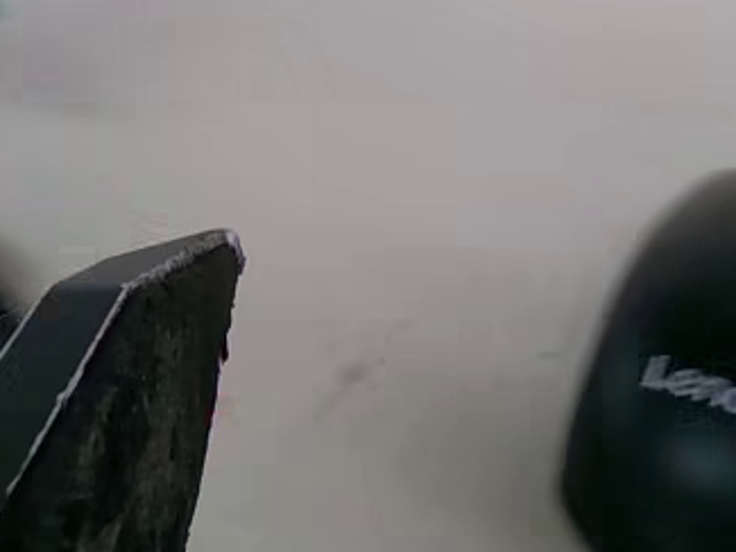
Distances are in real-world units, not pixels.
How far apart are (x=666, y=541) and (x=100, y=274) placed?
9.9 centimetres

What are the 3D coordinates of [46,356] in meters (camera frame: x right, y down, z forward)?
(-0.024, 0.006, 0.069)

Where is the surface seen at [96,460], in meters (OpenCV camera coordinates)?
(-0.020, 0.013, 0.069)

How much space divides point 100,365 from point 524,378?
0.12 m

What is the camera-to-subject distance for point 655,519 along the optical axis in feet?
0.46

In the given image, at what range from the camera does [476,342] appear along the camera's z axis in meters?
0.18

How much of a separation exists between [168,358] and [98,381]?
0.01m

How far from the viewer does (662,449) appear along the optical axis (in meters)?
0.14

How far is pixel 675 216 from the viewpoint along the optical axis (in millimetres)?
174

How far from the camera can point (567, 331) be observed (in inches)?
7.19

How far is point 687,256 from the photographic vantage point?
6.30 inches

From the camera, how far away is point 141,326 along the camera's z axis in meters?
0.08

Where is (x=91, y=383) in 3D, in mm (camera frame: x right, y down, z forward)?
(-20, 8, 69)

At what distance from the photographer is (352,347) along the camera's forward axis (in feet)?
0.62

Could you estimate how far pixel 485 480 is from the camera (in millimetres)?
161
